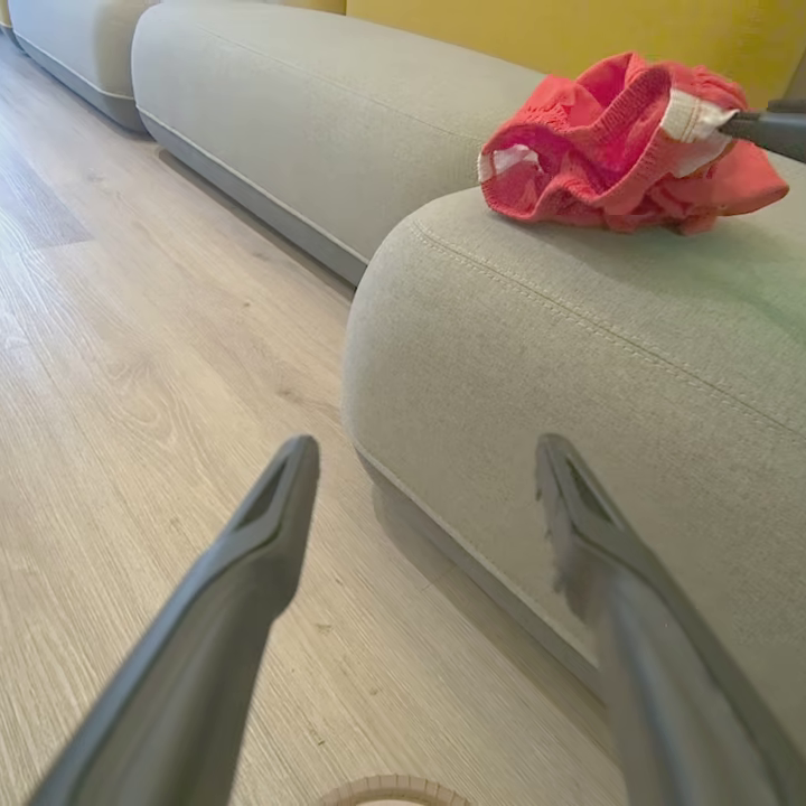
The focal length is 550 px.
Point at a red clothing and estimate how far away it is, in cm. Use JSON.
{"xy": [607, 158], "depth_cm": 34.8}
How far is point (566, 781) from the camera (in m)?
0.439
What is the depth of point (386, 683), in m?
0.478
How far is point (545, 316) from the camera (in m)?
0.358
